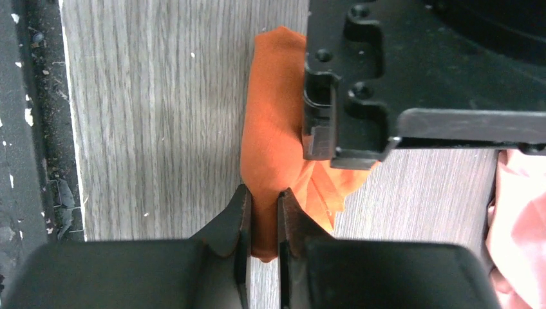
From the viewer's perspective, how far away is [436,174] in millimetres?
276

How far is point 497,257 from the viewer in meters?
0.396

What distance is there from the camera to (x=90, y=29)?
0.102 metres

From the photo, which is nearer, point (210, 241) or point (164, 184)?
point (210, 241)

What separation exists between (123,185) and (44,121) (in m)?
0.038

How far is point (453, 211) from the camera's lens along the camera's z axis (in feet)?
1.052

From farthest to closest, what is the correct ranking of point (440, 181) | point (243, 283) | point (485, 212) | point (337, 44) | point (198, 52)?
point (485, 212)
point (440, 181)
point (198, 52)
point (243, 283)
point (337, 44)

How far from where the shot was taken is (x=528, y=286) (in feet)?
1.230

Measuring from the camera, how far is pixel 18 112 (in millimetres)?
96

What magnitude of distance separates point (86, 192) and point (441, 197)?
1.035ft

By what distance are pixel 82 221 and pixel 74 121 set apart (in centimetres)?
4.2

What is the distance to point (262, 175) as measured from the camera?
124 millimetres

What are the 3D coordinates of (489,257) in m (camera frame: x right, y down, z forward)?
(0.026, 0.012, 0.033)

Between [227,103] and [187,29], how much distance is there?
3.7 cm

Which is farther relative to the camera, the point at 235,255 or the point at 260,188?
the point at 260,188

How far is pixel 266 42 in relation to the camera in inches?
4.57

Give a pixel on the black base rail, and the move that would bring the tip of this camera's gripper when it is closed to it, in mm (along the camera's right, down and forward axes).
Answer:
(32,129), offset (-83, -28, -50)

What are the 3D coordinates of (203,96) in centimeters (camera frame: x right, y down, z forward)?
(-3.1, -2.9, 13.1)
